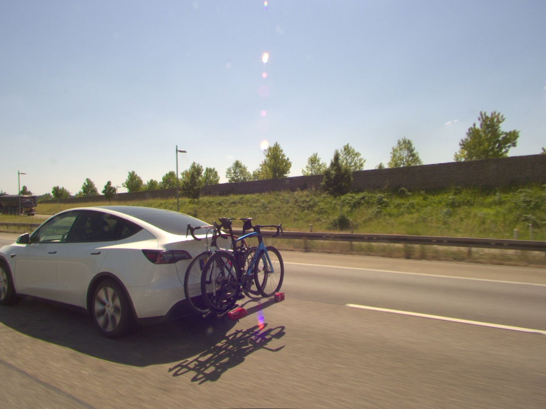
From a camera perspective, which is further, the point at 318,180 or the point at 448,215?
the point at 318,180

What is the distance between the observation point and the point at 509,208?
76.0 feet

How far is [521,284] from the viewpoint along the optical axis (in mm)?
7668

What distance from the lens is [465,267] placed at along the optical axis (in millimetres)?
9973

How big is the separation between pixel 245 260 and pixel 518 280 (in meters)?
7.76

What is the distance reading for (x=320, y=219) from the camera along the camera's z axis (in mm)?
31205

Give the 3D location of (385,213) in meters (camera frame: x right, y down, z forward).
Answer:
(9.25, 0.70, 28.06)

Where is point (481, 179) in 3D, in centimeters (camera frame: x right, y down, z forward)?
(1599, -187, 2648)

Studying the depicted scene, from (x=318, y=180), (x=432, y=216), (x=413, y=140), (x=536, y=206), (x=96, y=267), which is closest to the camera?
(x=96, y=267)

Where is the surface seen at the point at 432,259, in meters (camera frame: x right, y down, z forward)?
(5.28, 1.77, 11.29)

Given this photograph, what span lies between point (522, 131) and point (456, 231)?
33.7 ft

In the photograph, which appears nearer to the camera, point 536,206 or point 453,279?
point 453,279

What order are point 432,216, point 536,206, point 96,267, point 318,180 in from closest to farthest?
point 96,267, point 536,206, point 432,216, point 318,180

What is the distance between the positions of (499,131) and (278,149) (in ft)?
74.1

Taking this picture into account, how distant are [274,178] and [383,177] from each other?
15.3 meters

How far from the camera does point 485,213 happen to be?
77.9 feet

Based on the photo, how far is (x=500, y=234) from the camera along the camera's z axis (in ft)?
71.3

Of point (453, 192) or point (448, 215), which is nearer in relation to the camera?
point (448, 215)

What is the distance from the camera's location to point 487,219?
23263 mm

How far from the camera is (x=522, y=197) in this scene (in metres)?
23.3

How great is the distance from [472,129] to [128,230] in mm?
30743

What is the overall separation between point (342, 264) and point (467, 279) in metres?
3.30

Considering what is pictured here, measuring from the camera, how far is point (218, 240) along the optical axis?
3.75m
